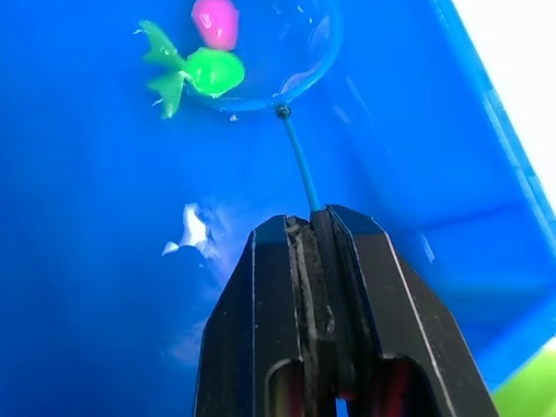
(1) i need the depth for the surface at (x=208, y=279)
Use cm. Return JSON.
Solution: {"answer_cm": 17.0}
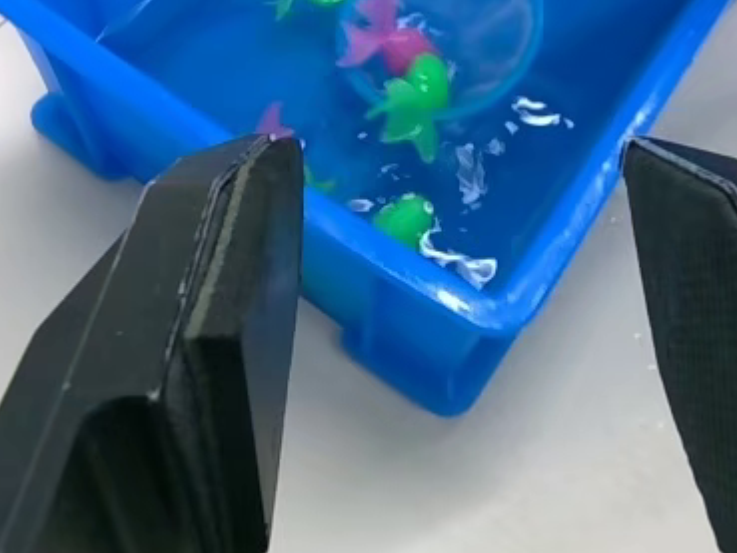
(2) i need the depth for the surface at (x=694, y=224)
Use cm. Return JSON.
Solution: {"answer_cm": 7.6}
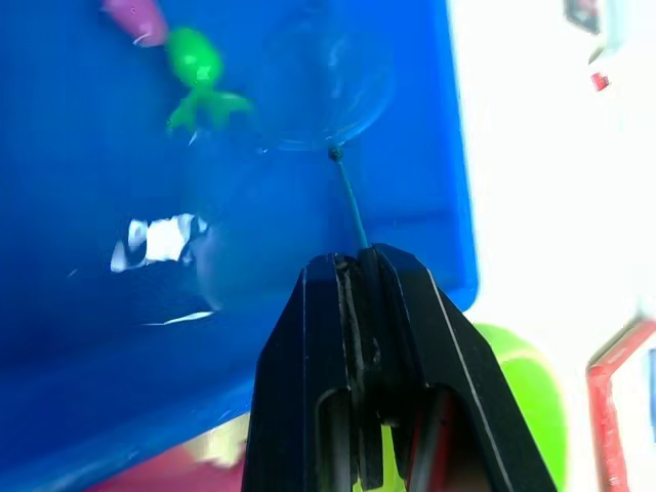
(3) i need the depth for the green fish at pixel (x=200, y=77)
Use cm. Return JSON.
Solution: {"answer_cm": 15.9}
